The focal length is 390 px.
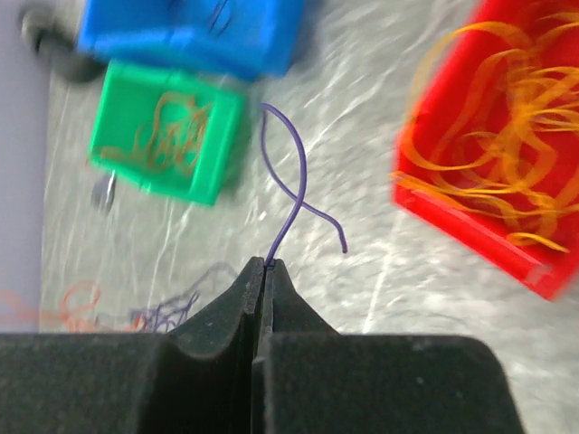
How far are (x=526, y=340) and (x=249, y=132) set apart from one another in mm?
313

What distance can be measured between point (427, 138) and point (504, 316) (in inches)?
5.38

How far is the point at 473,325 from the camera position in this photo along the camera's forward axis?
0.287m

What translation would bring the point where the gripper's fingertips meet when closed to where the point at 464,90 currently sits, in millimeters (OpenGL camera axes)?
(119, 98, -99)

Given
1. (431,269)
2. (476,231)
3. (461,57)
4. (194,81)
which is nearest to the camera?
(461,57)

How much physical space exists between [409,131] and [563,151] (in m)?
0.103

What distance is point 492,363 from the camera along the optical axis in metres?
0.032

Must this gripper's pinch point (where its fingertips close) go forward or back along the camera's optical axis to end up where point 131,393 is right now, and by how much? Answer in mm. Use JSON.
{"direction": "back", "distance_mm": 119}

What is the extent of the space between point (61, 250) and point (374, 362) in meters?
0.734

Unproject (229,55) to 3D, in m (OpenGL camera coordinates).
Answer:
(-0.054, 0.144, -0.348)

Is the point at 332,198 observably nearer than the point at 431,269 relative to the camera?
No

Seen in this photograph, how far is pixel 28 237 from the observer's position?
71.8 cm

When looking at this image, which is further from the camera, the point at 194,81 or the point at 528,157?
the point at 194,81

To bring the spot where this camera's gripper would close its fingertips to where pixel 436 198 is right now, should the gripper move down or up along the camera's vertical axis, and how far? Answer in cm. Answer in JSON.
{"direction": "up", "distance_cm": 3.0}

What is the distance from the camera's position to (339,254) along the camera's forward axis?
353 millimetres

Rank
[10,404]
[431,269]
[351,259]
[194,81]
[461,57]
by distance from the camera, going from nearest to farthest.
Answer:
[10,404] → [461,57] → [431,269] → [351,259] → [194,81]

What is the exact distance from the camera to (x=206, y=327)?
0.079 meters

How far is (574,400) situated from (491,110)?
0.645 feet

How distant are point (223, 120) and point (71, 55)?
0.288 m

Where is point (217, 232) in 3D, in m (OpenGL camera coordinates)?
(-0.082, -0.018, -0.443)

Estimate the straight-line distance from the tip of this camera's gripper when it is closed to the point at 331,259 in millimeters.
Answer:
215

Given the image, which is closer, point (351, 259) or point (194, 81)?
point (351, 259)

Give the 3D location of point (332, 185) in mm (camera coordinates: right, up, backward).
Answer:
(39, 29, -362)

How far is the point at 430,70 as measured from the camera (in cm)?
31.8

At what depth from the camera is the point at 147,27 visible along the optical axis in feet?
1.585

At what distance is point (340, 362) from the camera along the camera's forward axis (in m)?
0.032

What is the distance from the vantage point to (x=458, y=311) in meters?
0.293
